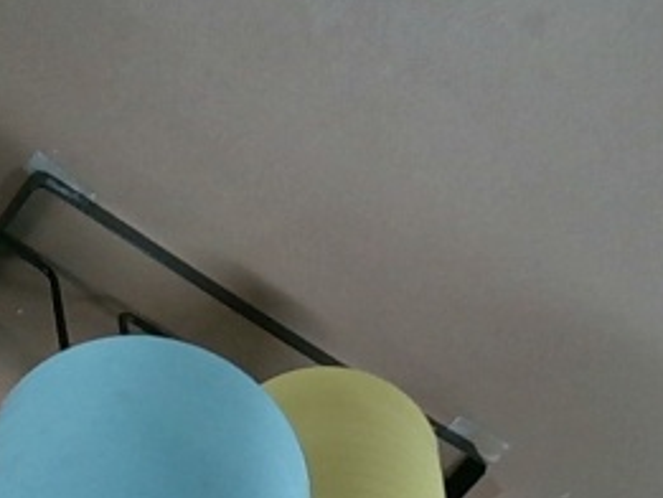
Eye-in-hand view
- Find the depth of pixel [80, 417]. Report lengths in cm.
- Approximately 16.6 centimetres.
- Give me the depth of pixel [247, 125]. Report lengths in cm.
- Maybe 35.2 centimetres.
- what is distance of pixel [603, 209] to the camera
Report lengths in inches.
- Its depth is about 16.0 inches.
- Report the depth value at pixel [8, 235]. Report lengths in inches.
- The depth is 13.4 inches.
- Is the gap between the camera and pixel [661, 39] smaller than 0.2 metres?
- no
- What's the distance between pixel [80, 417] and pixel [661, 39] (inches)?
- ~11.3 inches
